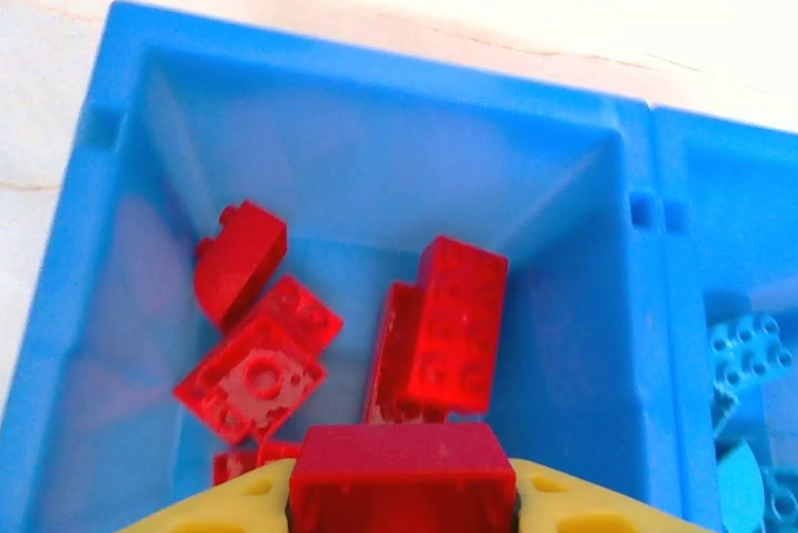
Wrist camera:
fingertip-to-red brick at pixel 402,496 distance:
1.0 in
